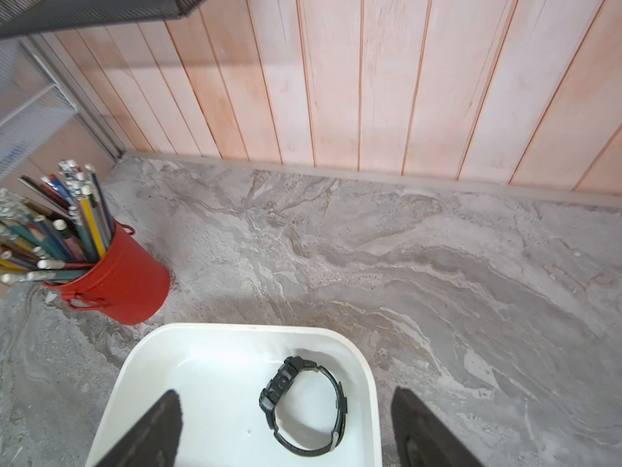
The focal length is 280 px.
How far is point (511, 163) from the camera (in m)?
0.353
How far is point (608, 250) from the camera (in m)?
0.311
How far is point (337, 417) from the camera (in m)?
0.275
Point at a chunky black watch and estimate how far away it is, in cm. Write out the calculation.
Location: (293, 365)
Edge pixels: (270, 381), (342, 436)
Apparent span = sqrt((342 - 270)^2 + (436 - 381)^2) = 91 px
Actual span ≈ 7.9 cm
Distance from the camera = focal length * actual span / apparent span = 280 * 7.9 / 91 = 24.3 cm
